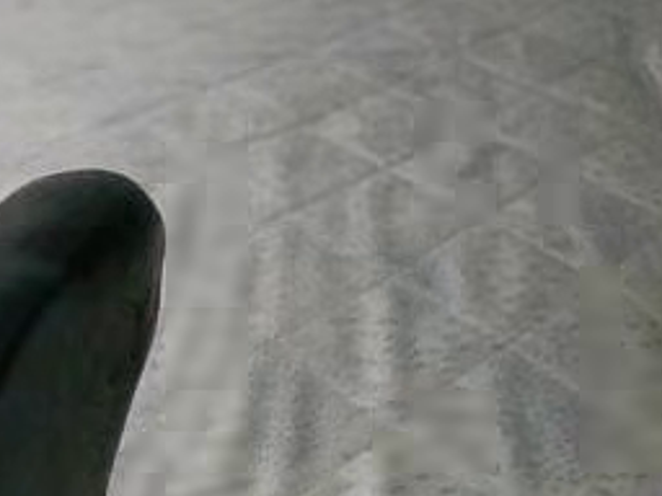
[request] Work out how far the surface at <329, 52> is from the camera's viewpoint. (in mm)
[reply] 942 millimeters.
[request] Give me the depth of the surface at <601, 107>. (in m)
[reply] 0.858 meters.
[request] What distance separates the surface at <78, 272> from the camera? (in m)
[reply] 0.084 meters.
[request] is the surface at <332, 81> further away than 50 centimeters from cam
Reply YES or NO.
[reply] YES.
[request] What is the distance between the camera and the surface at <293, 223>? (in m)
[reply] 0.740 meters.
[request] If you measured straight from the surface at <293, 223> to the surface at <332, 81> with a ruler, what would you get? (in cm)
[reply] 20.3 centimeters.
